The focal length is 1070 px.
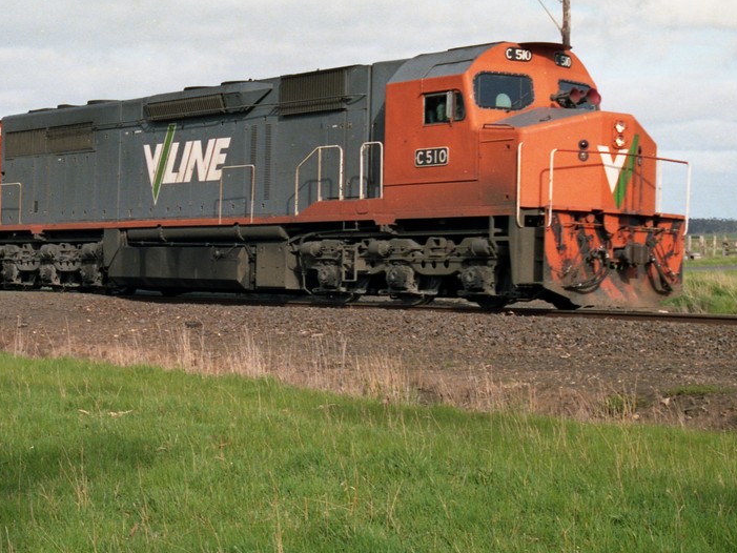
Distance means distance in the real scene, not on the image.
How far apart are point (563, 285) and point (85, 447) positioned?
10.0 meters

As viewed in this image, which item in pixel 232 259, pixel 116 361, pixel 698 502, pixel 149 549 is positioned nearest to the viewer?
pixel 149 549

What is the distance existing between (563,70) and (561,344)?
5.86 meters

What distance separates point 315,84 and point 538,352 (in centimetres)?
763

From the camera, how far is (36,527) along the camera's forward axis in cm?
522

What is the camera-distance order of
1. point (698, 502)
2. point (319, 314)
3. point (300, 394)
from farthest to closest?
point (319, 314) → point (300, 394) → point (698, 502)

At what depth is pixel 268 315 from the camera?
1644 cm

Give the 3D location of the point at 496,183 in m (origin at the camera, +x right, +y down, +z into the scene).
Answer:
(1.83, -1.35, 15.78)

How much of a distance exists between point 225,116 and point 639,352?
10093mm

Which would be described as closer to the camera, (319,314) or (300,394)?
(300,394)

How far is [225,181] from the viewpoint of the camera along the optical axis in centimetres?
1987

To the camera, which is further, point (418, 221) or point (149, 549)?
point (418, 221)

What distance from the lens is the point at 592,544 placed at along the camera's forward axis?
16.9 feet

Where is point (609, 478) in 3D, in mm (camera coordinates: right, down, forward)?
(1377, 1167, 6401)

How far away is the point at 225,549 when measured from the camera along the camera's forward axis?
4.96 metres

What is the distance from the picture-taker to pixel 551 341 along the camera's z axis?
1330 centimetres

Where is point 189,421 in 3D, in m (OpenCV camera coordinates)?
(-1.38, 1.12, 8.20)

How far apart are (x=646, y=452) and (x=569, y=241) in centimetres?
901

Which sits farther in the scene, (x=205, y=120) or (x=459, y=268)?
(x=205, y=120)

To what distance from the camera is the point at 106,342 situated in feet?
49.1

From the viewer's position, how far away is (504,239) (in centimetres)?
1584

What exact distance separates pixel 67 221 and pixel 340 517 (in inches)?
750

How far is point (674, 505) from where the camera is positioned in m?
5.83
